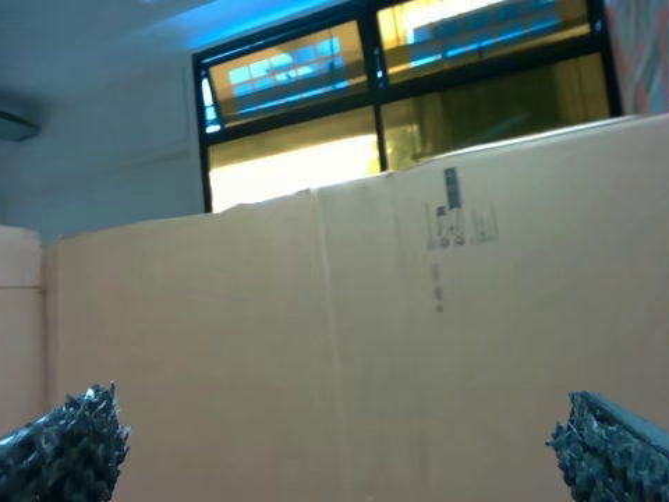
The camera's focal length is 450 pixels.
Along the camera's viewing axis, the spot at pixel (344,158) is 126.9 inches out.
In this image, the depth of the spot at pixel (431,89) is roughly 117.8 inches.
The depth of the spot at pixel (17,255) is 44.6 inches.
